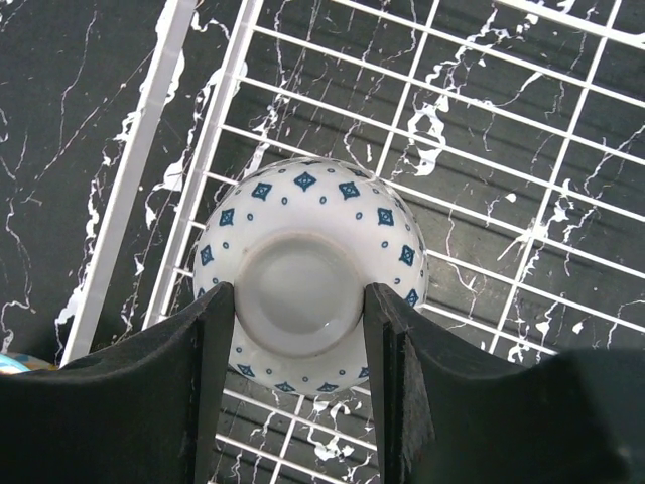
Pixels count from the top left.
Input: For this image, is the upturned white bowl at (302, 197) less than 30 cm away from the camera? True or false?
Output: True
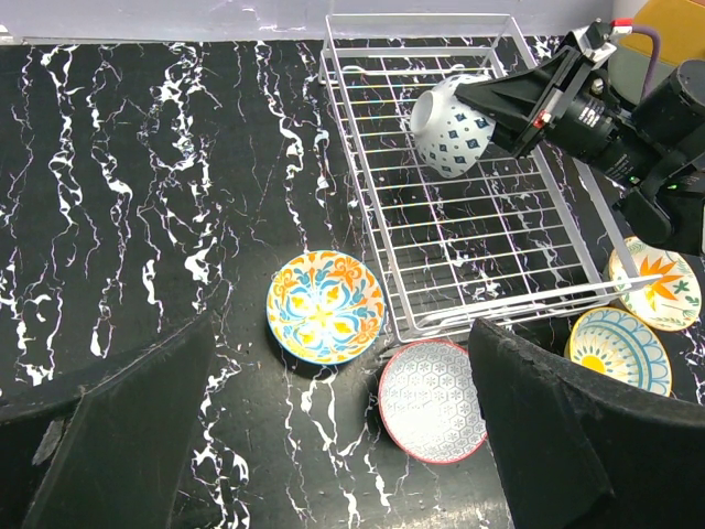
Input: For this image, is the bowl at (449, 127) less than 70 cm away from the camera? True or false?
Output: True
